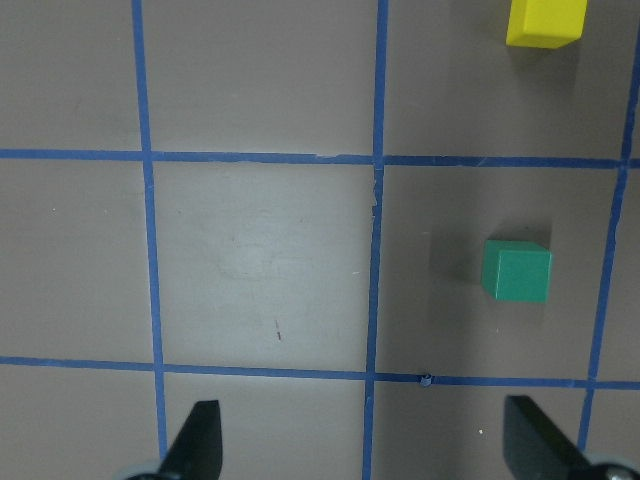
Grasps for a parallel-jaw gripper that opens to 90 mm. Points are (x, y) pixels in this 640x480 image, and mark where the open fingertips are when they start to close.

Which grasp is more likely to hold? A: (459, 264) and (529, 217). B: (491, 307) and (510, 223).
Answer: B

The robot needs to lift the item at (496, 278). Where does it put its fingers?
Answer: [[468, 263], [558, 270]]

